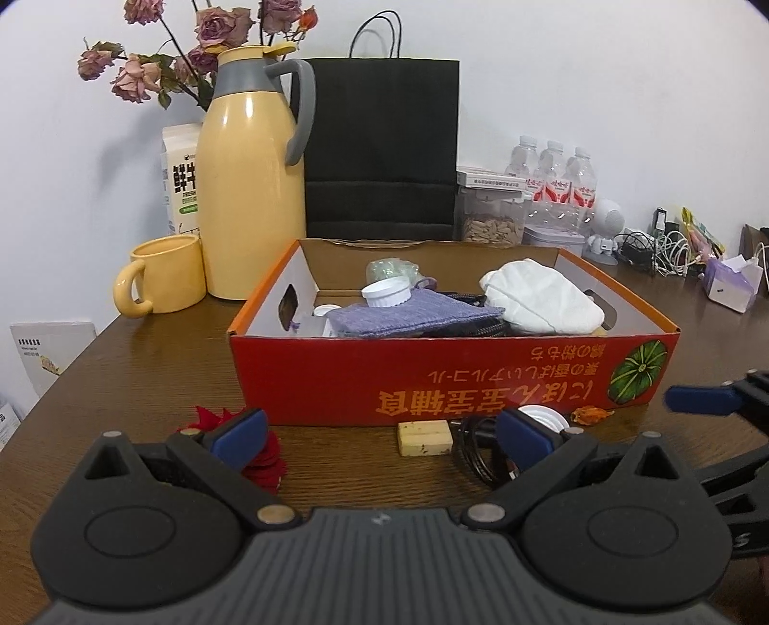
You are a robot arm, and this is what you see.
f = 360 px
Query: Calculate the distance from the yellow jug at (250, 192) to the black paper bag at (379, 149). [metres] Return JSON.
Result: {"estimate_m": 0.220}
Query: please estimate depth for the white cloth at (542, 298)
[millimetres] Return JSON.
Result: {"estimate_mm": 268}
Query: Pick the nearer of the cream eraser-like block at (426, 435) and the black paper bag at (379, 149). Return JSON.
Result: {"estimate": "cream eraser-like block"}
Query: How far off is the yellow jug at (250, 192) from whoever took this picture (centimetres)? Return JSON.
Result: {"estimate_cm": 36.0}
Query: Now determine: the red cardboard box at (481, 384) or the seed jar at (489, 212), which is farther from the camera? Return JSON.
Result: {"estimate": "seed jar"}
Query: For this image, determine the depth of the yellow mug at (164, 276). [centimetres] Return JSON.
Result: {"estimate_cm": 36.1}
